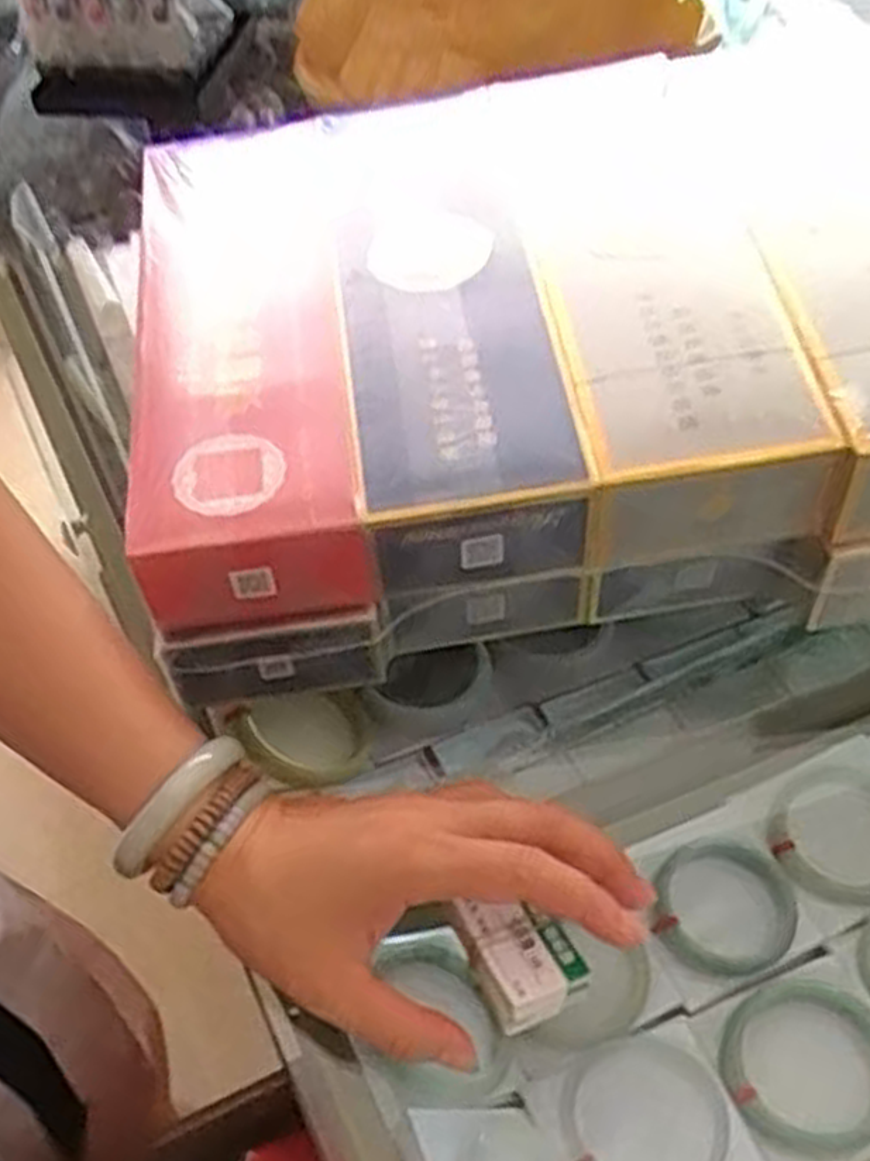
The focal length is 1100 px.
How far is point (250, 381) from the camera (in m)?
0.479
